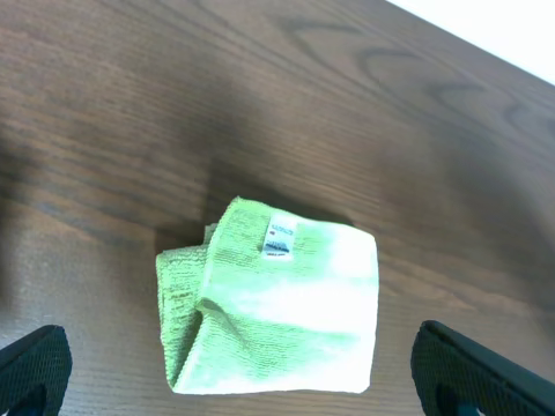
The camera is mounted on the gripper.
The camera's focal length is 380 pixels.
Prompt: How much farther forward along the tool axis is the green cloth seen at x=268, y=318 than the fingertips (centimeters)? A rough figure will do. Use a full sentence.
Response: For the fingertips to be even with the green cloth seen at x=268, y=318, the arm must advance 12 cm.

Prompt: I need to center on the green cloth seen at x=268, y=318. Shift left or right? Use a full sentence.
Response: The green cloth seen at x=268, y=318 lies to the gripper's right.

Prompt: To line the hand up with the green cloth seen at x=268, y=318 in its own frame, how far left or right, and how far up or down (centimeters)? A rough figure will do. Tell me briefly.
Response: Go 2 cm to the right and 11 cm down.

